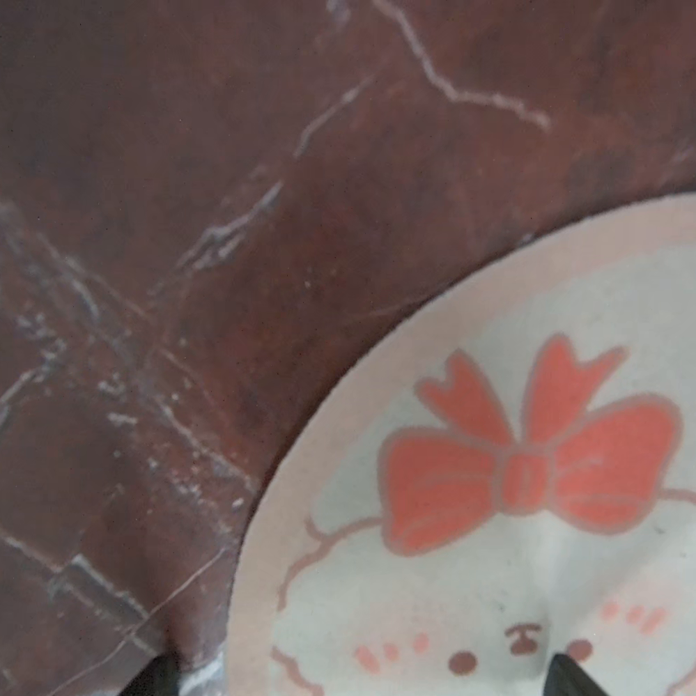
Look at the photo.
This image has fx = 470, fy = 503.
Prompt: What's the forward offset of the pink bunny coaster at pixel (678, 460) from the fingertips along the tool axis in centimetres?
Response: Looks like 1.2 centimeters.

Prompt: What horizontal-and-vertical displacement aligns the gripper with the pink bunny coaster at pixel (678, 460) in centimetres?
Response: Correction is 5.9 centimeters to the right and 4.1 centimeters up.

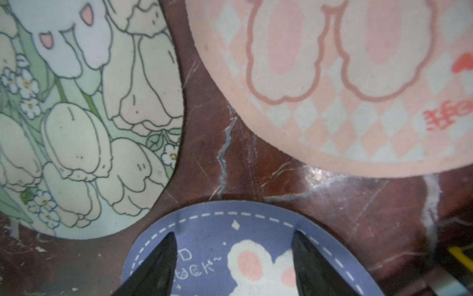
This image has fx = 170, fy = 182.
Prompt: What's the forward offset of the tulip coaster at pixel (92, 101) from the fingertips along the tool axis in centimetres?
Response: Looks like 2.8 centimeters.

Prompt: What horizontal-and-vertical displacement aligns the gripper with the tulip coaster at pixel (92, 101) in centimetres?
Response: Correction is 7.7 centimeters to the left and 6.8 centimeters up.

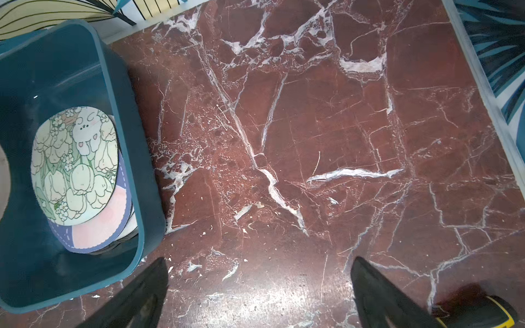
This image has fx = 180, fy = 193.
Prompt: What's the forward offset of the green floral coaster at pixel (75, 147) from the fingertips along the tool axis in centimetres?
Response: Looks like 20.6 centimeters.

